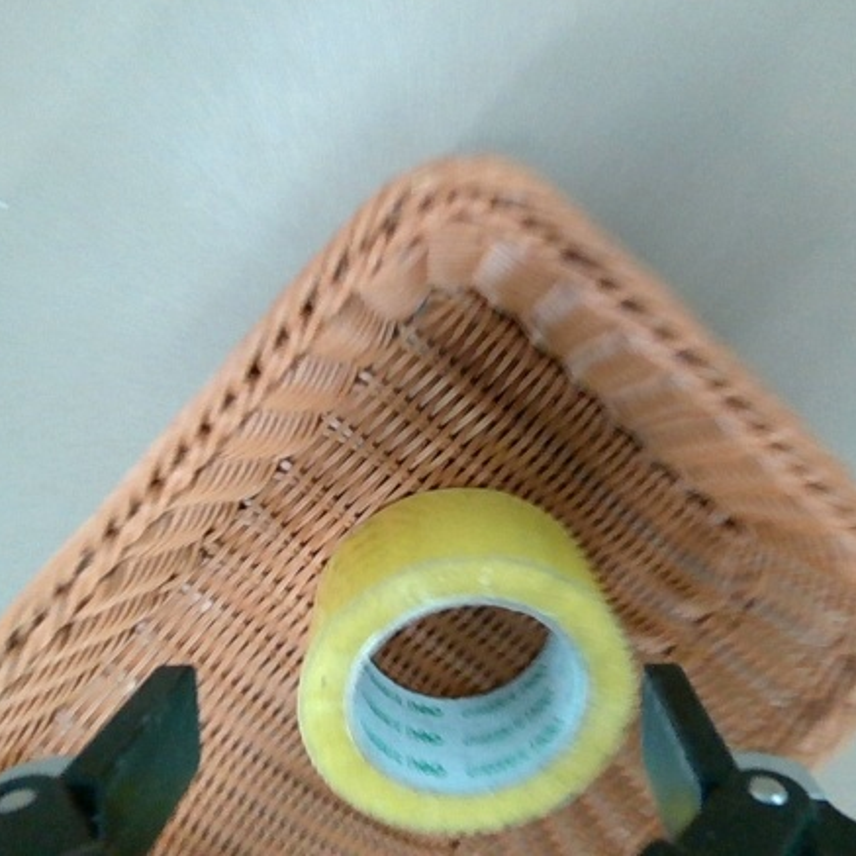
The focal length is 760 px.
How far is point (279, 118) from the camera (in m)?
0.244
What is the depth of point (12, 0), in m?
0.226
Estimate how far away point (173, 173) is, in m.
0.245
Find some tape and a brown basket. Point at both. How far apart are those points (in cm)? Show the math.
Tape: pixel (484, 762), depth ≈ 27.3 cm
Brown basket: pixel (471, 341), depth ≈ 26.3 cm
Gap across the image ≈ 15.2 cm
Depth gap = 27.3 − 26.3 = 1.0 cm
Distance = √(gap across the image² + depth gap²) = √(15.2² + 1.0²) = 15.2 cm
